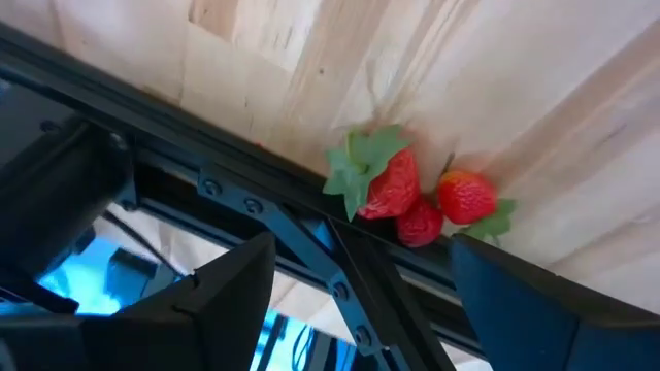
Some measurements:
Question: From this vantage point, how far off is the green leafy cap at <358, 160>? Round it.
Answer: 5 in

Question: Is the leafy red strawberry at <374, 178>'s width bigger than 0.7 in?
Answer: Yes

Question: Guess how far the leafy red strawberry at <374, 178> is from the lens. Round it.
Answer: 5 in

